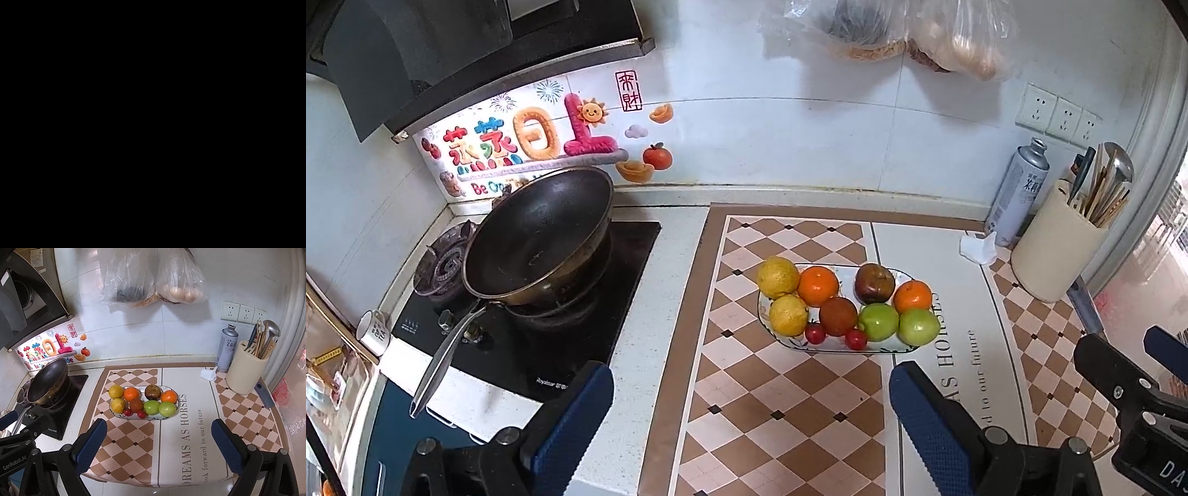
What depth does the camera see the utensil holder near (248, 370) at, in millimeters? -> 409 millimetres
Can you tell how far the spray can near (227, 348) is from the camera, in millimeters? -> 516 millimetres
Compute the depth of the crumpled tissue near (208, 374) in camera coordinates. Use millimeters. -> 589 millimetres
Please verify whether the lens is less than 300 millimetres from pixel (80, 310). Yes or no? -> no
